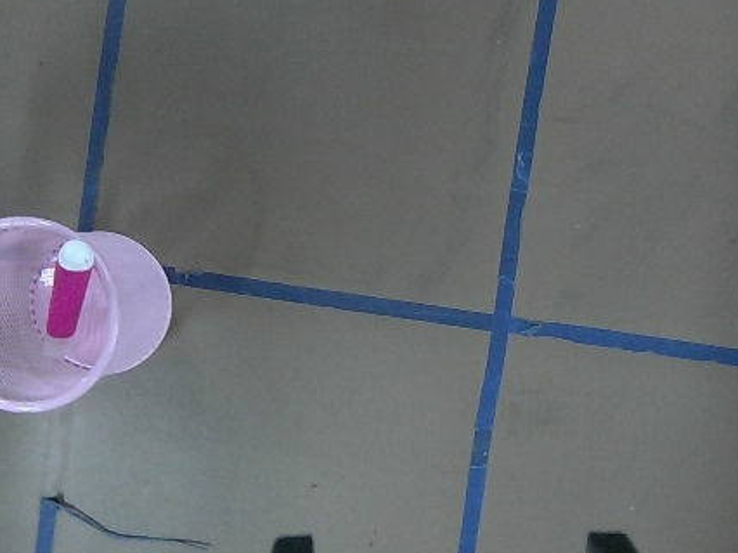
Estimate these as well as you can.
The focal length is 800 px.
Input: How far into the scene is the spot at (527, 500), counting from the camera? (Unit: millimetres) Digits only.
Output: 463
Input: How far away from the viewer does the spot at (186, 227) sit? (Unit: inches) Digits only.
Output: 18.4
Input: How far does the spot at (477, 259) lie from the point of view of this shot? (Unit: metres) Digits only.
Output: 0.460
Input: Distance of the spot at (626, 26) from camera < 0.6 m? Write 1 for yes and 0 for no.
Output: 1
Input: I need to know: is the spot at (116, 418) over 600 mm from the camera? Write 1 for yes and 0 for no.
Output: 0
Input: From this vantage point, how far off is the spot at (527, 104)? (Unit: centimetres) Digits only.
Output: 45.5
